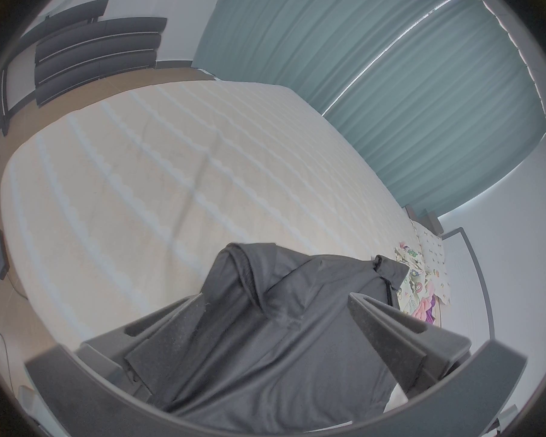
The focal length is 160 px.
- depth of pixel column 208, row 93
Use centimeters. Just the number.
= 37.7
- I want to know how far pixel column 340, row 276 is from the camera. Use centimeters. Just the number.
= 29.8
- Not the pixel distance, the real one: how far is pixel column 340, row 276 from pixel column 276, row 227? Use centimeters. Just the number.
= 17.3
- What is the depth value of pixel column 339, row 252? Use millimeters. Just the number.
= 341
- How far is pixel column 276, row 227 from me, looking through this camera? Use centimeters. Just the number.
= 27.4
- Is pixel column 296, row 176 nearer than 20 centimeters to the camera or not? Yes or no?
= No
